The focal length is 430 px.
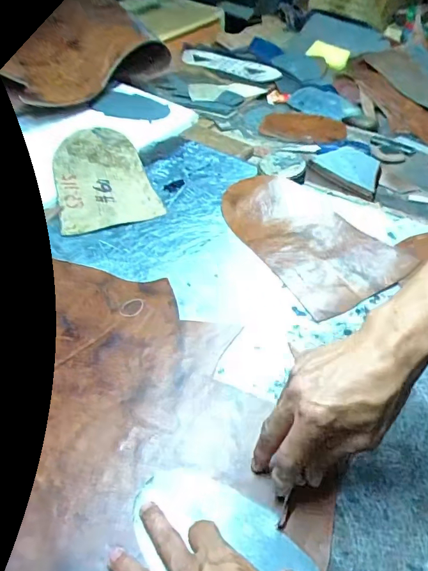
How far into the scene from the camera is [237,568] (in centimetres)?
25.9

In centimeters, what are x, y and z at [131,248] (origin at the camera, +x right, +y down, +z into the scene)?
(-11.3, -5.1, 59.6)

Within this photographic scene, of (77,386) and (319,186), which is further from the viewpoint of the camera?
(319,186)

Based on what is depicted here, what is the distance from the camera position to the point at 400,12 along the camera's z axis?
3.810 feet

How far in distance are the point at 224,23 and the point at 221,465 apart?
4.010 feet

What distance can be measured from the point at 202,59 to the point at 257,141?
1.320ft

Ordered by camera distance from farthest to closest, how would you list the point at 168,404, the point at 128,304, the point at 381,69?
the point at 381,69
the point at 128,304
the point at 168,404

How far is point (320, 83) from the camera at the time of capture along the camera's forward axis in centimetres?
104.9

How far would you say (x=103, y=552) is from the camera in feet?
1.100

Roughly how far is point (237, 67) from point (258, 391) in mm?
901

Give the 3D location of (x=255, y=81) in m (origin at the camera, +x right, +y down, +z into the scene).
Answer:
(0.099, -0.489, 1.034)

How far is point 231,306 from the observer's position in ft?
1.688

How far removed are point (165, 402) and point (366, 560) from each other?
0.696ft

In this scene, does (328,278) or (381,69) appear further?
(381,69)

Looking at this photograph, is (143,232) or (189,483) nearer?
(189,483)

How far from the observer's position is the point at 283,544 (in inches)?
13.32

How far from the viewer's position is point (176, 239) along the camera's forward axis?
606mm

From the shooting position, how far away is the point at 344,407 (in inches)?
12.06

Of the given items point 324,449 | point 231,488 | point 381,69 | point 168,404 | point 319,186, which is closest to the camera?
point 324,449

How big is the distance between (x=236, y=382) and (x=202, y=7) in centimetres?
113.2

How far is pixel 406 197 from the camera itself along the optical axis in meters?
0.695

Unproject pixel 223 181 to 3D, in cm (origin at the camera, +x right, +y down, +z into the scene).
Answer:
(1.6, -17.0, 70.6)

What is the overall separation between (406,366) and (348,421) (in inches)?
2.23
